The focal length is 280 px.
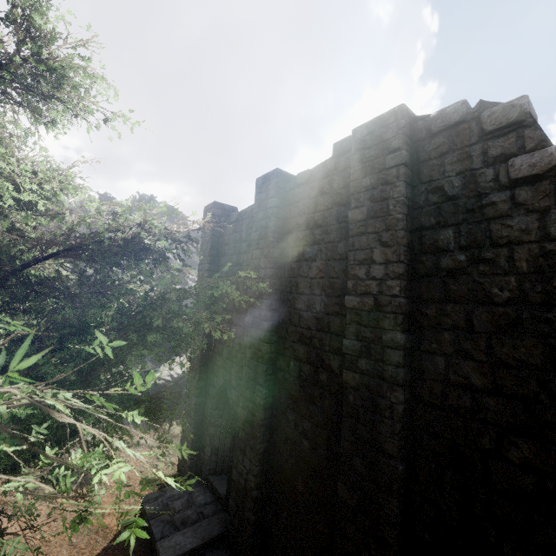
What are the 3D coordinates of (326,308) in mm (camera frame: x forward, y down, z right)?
(7309, 811, 1268)

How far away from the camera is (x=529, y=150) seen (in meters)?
4.36

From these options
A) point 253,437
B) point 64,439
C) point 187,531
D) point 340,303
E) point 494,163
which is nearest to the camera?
point 64,439

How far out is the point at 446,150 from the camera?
534 cm

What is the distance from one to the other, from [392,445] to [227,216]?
11287 millimetres

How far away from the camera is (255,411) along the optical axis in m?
8.60

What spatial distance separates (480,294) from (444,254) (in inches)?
37.1

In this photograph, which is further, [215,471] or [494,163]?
[215,471]

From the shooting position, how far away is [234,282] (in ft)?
37.6

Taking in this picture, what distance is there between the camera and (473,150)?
16.3 ft

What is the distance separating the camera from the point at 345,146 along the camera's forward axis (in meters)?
7.30

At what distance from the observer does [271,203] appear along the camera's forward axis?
358 inches

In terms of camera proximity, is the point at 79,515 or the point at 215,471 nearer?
the point at 79,515

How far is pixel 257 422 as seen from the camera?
846 centimetres

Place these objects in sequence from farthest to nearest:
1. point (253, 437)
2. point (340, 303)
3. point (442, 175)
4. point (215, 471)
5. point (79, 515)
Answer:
1. point (215, 471)
2. point (253, 437)
3. point (340, 303)
4. point (442, 175)
5. point (79, 515)

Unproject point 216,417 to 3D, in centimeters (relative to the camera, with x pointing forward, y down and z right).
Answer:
(1170, 587, -258)

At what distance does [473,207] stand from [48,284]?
6.64 meters

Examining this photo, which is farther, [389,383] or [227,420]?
[227,420]

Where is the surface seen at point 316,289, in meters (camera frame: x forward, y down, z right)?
(7.66, 0.32, 1.07)

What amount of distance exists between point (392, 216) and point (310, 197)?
315 cm

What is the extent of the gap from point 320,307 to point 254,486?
19.0ft

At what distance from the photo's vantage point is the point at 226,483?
1119 cm

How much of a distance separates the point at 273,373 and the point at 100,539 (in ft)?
26.2
